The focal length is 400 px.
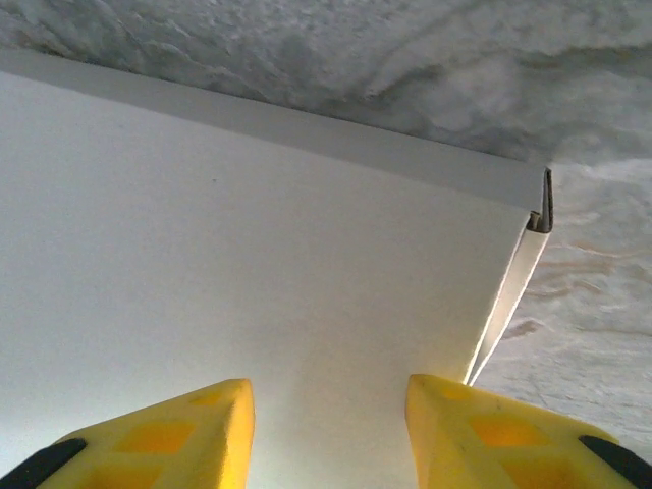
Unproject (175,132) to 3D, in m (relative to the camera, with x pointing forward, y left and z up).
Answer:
(0.093, 0.035, 0.026)

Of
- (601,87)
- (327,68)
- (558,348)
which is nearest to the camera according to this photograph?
(601,87)

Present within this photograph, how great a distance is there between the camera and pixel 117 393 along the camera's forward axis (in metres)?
0.120

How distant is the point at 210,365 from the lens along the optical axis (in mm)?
106

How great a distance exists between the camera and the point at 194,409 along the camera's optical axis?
0.075m

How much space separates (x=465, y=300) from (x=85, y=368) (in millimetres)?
113

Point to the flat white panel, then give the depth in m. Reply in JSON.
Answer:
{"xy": [256, 246], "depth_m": 0.092}

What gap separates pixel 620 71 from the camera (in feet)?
0.276

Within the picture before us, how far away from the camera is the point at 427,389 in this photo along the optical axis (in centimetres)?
8.1

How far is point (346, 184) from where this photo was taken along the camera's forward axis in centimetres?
8.4

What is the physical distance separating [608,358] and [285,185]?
0.130 m

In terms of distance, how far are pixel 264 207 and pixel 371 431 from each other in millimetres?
62

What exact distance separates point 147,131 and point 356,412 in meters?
0.086

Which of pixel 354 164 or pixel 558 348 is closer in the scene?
pixel 354 164

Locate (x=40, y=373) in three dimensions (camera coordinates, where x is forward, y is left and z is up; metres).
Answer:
(0.129, 0.094, -0.042)

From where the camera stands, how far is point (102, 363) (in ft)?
0.388

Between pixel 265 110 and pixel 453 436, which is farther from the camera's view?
pixel 265 110

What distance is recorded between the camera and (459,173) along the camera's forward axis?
0.090 metres
